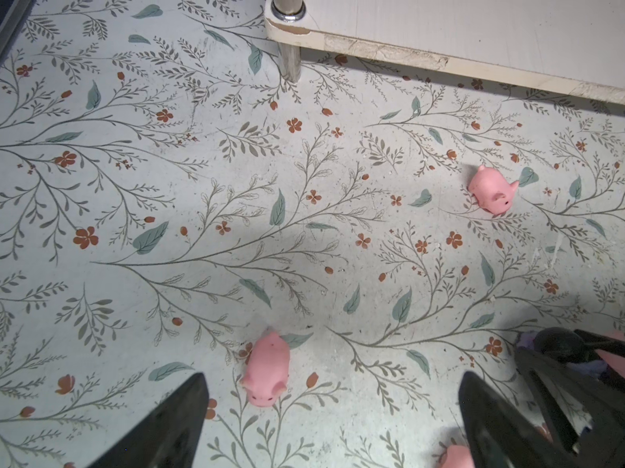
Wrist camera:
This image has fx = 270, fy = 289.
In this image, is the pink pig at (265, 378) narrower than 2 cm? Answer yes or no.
no

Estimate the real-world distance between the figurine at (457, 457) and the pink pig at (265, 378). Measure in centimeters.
15.1

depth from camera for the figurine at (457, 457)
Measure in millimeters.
196

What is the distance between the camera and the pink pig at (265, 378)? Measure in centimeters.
18.7

